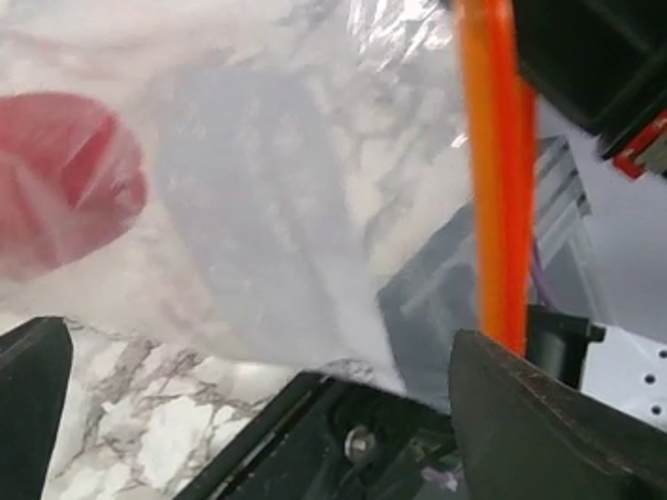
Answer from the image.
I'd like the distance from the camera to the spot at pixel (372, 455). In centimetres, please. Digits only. 54.2
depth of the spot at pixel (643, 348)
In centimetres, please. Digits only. 45.7
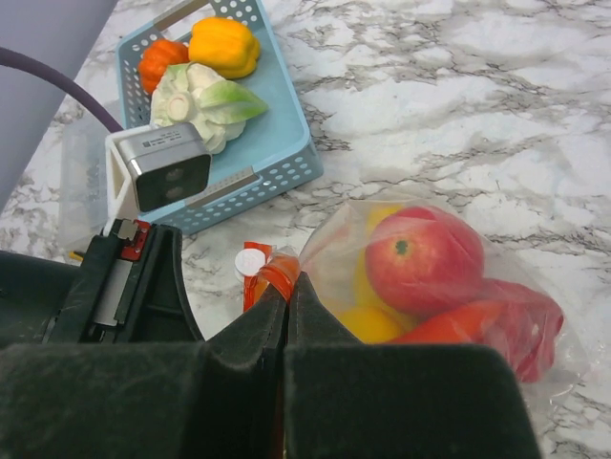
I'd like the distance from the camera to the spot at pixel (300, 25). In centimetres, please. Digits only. 52.5
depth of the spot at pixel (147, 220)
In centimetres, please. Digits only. 38.8
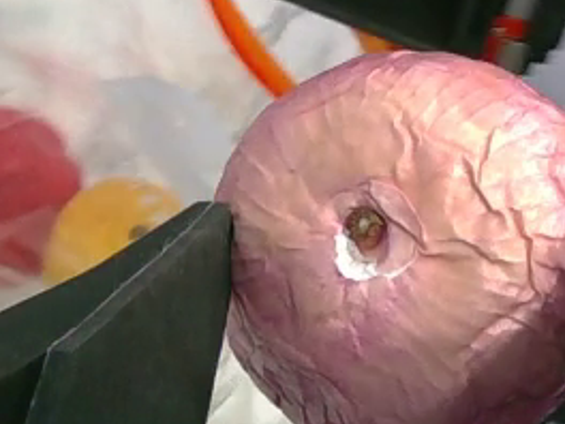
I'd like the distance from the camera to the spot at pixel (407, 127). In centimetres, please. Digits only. 13.7
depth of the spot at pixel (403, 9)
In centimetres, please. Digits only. 23.4
